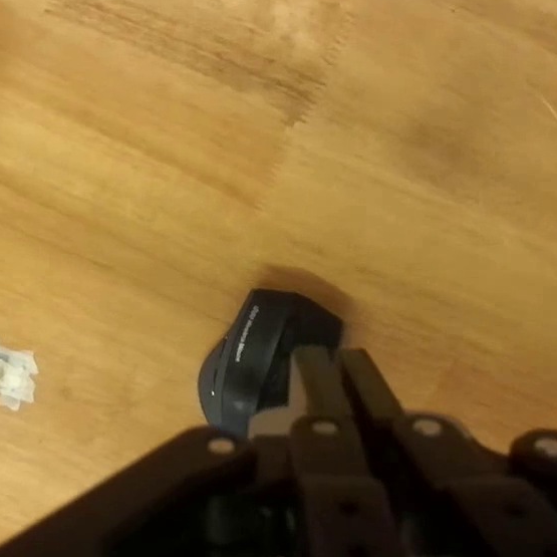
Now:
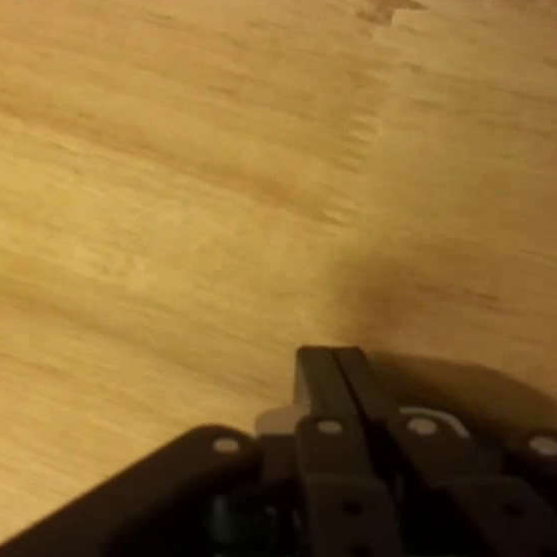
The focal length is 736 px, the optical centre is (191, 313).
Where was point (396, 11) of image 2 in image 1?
[296, 122]
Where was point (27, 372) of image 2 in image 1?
[87, 265]
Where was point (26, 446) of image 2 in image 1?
[78, 304]
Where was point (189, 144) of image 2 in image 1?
[194, 162]
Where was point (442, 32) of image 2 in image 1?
[314, 134]
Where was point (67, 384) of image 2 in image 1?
[109, 273]
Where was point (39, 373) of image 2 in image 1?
[94, 266]
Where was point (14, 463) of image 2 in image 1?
[69, 313]
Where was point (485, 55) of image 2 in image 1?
[330, 147]
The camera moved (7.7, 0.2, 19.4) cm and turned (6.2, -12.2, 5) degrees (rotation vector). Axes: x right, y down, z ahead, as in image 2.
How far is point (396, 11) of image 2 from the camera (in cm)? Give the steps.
Match in image 1: (296, 122)
Lens distortion: small
Corrected for the turn = (296, 122) rotated by (-6.2, 12.2, -5) degrees = (444, 182)
Parallax in y = 182 − 11 = 171 px
Pixels from centre = 182 − 313 = -131 px
Depth = (focal length × move down − pixels from centre × move ahead) ÷ parallax = (736 × 0.2 − (-131) × 19.4) ÷ 171 = (147.2 − (-2541.4)) ÷ 171 = 2688.6 ÷ 171 = 15.7 cm
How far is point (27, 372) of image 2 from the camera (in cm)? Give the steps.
Match in image 1: (87, 265)
Lens distortion: small
Corrected for the turn = (87, 265) rotated by (-6.2, 12.2, -5) degrees = (244, 347)
Parallax in x = 244 − 27 = 217 px
Pixels from centre = 244 − 191 = 53 px
Depth = (focal length × move right − pixels from centre × move ahead) ÷ parallax = (736 × 7.7 − 53 × 19.4) ÷ 217 = (5667.2 − 1028.2) ÷ 217 = 4639 ÷ 217 = 21.4 cm
